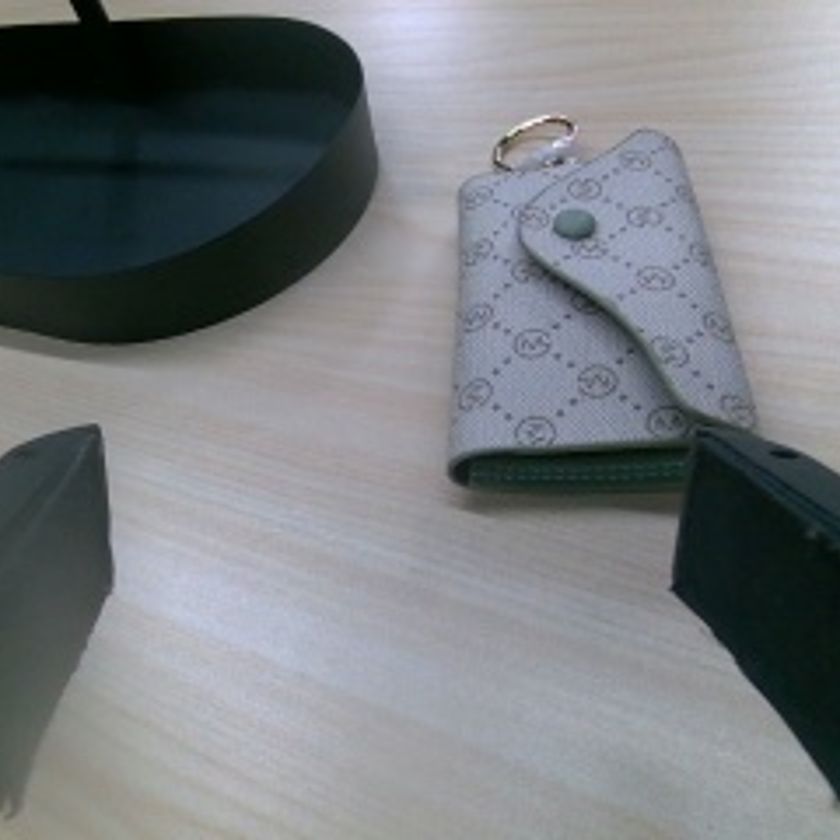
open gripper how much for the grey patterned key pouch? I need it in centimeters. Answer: Approximately 6.2 centimetres
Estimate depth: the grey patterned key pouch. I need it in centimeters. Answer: Approximately 17.3 centimetres
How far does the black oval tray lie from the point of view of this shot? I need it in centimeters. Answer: Approximately 31.3 centimetres
